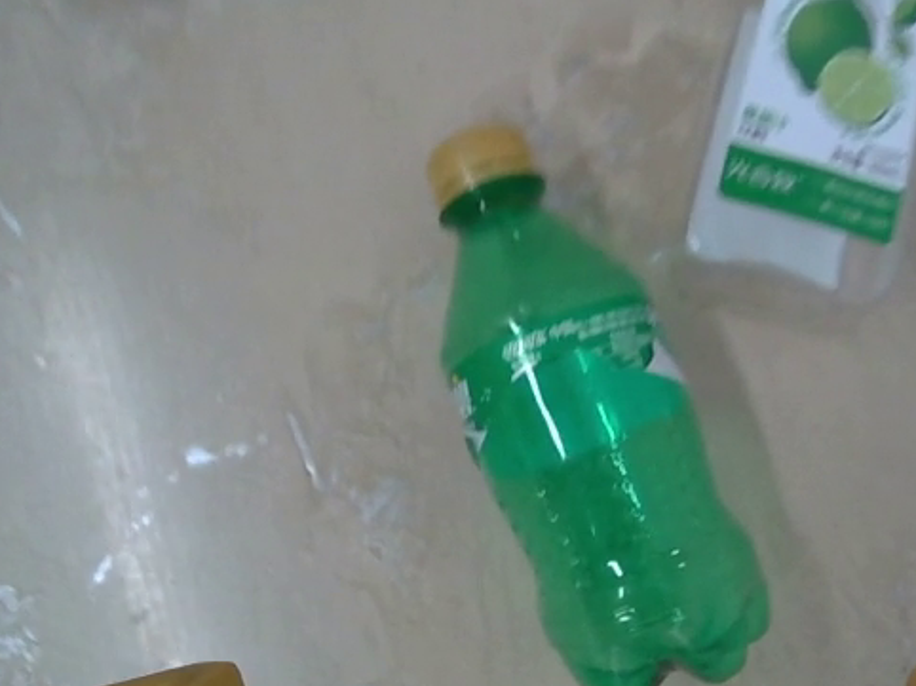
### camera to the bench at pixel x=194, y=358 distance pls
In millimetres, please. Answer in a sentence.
The estimated depth of the bench at pixel x=194, y=358 from the camera is 235 millimeters.

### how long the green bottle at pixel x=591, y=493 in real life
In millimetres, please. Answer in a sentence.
Measured end to end, the green bottle at pixel x=591, y=493 is approximately 155 millimeters.

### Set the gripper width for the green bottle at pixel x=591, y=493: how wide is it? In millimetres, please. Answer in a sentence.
For the green bottle at pixel x=591, y=493, the width is 54 millimeters.

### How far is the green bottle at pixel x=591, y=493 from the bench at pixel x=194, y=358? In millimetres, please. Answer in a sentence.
A string stretched from the green bottle at pixel x=591, y=493 to the bench at pixel x=194, y=358 would measure 138 millimeters.

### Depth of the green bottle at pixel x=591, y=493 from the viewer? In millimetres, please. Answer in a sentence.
The camera's distance to the green bottle at pixel x=591, y=493 comes out to 186 millimeters.

